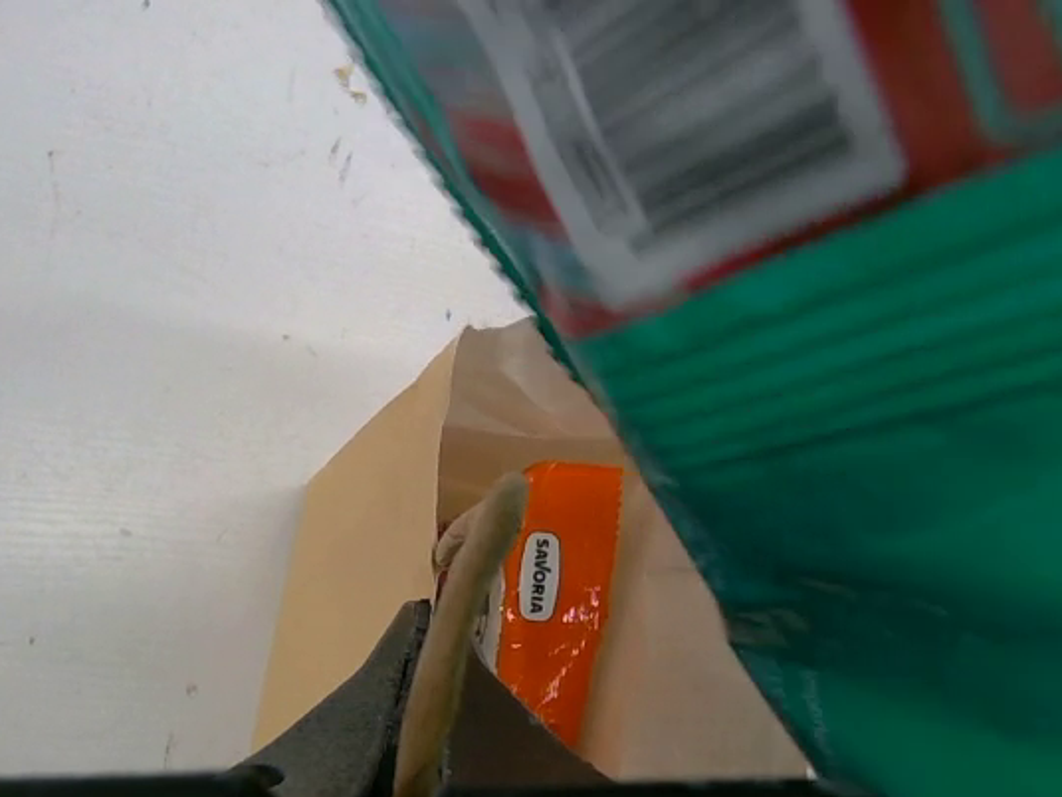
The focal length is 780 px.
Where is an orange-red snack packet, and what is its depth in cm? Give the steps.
Position in the image: (555, 595)
Endpoints: (505, 585), (607, 610)
Size in the image = √((607 − 505)² + (610 − 585)²) = 105 px
Physical size ≈ 2.7 cm
Depth = focal length × physical size / size in the image = 780 × 2.7 / 105 = 20.1 cm
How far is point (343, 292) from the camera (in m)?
0.358
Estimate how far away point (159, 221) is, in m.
0.338
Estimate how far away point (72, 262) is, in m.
0.323
